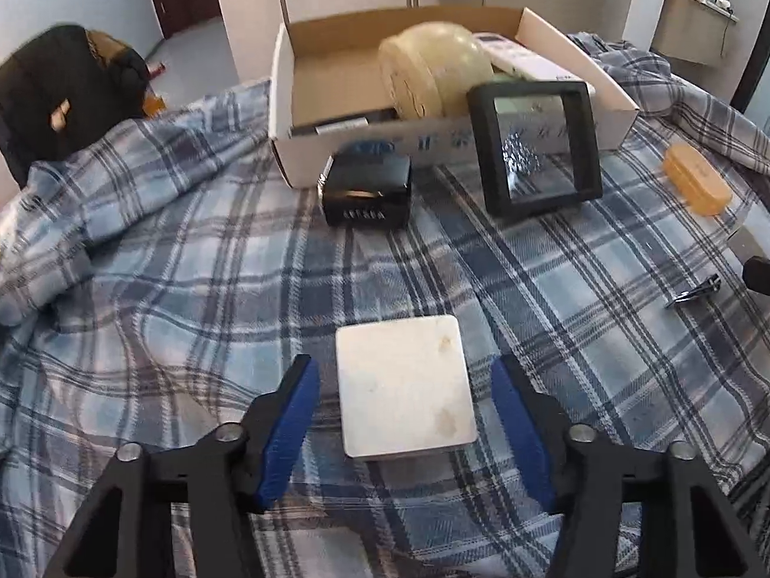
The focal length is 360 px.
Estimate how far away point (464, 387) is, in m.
0.118
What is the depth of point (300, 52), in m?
0.283
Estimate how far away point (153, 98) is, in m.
1.536
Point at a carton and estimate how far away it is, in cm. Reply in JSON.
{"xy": [325, 67], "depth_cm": 27.7}
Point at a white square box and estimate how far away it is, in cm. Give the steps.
Position in the image: (400, 370)
Edges: (339, 395), (468, 380)
Size in pixels = sqrt((468 - 339)^2 + (395 - 380)^2) = 130 px
Real size ≈ 4.4 cm
Distance from the camera = focal length * real size / size in pixels = 360 * 4.4 / 130 = 12.2 cm
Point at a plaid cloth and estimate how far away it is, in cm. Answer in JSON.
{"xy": [161, 280], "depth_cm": 16.7}
